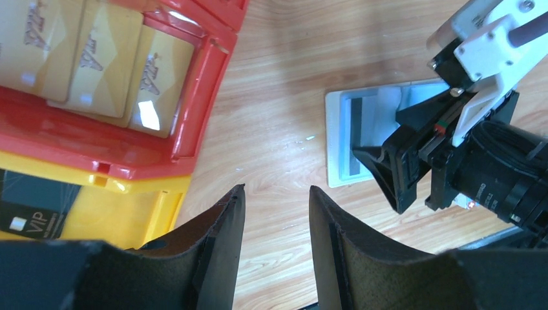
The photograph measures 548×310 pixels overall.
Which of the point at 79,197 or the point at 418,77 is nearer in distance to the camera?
the point at 79,197

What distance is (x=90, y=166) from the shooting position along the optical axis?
0.172 meters

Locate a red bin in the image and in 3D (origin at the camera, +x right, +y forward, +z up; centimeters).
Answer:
(201, 123), at (-6.3, 22.6, 2.8)

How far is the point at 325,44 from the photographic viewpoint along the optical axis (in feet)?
0.886

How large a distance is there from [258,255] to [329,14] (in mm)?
260

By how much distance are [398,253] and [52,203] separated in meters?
0.282

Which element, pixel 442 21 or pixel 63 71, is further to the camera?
pixel 442 21

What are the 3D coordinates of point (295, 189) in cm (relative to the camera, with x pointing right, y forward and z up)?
(1.7, 30.2, -3.4)

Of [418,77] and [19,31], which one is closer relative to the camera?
[19,31]

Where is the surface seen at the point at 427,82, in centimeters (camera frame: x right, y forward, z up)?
(16.6, 31.0, 8.4)

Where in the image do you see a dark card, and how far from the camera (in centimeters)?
[39,206], 23.5 centimeters

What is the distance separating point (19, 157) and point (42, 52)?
0.094 meters

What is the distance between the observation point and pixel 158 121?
0.245 meters

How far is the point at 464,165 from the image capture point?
19.2 cm

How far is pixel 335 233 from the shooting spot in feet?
0.280

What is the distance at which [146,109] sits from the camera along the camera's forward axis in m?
0.239

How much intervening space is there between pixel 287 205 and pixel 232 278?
20.0 cm

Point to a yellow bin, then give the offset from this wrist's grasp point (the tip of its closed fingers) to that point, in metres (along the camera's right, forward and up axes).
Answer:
[129,206], offset (-0.139, 0.111, -0.029)

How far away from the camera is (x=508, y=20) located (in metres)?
0.138

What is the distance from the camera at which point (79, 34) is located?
8.27 inches
